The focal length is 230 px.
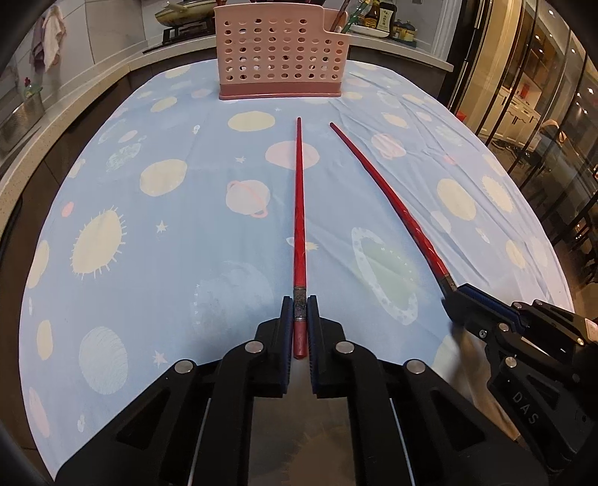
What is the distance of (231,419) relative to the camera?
4.5 cm

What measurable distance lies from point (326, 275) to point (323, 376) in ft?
0.248

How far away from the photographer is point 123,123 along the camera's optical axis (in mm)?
243

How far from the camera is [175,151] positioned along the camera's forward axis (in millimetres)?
197

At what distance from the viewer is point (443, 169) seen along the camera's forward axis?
0.217 meters

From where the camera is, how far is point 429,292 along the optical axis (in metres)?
0.136

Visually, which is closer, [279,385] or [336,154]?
[279,385]

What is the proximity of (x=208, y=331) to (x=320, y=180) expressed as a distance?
0.140m

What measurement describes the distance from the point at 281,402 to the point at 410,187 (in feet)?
0.645

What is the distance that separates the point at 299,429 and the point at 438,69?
48.06 inches

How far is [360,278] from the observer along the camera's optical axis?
13.9 centimetres

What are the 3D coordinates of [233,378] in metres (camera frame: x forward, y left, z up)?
(0.061, 0.021, -0.043)

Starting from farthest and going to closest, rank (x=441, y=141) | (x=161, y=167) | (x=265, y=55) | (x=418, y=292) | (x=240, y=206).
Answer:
(x=441, y=141)
(x=265, y=55)
(x=161, y=167)
(x=240, y=206)
(x=418, y=292)

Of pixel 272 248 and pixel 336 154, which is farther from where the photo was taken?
pixel 336 154

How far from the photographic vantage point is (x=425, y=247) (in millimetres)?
153

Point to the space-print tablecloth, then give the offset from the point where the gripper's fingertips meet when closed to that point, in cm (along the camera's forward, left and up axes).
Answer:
(168,239), offset (1.3, 9.2, 3.7)

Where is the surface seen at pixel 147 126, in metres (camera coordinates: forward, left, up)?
(0.229, 0.204, 0.156)

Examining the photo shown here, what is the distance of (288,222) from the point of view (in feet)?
0.519
